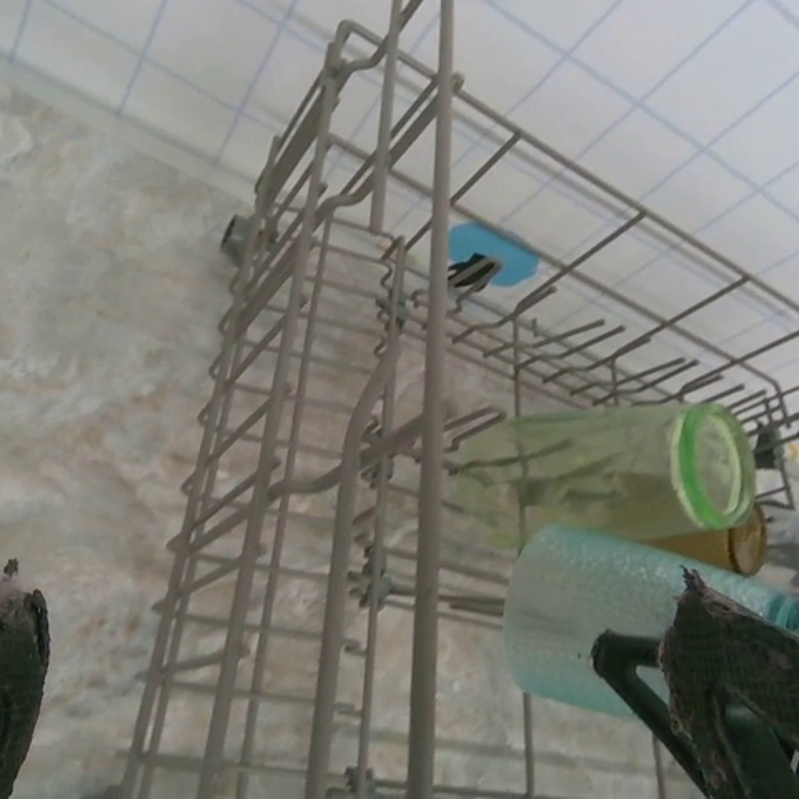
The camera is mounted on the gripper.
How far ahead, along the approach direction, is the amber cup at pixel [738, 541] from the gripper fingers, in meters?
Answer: The gripper's remaining advance to be level with the amber cup at pixel [738, 541] is 0.242 m.
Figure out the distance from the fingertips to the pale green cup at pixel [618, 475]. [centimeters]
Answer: The pale green cup at pixel [618, 475] lies roughly 26.9 cm from the fingertips.
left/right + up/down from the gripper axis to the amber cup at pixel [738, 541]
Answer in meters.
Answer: In the gripper's own frame, pointing the fingers straight at the amber cup at pixel [738, 541] calls for a shift of 0.235 m right and 0.184 m down.
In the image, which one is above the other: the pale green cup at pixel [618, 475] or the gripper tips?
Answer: The pale green cup at pixel [618, 475] appears above the gripper tips in the image.
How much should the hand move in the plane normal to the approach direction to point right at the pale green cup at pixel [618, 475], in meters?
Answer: Aligning the claw with the pale green cup at pixel [618, 475] in gripper coordinates takes 0.134 m right and 0.111 m down.
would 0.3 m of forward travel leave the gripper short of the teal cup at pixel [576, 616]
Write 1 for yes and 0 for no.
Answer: 0
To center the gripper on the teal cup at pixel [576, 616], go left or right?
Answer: The teal cup at pixel [576, 616] is positioned to the gripper's right.
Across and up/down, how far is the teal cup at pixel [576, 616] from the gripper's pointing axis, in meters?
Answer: The sideways and vertical offset from the gripper's axis to the teal cup at pixel [576, 616] is 0.094 m right and 0.134 m down.
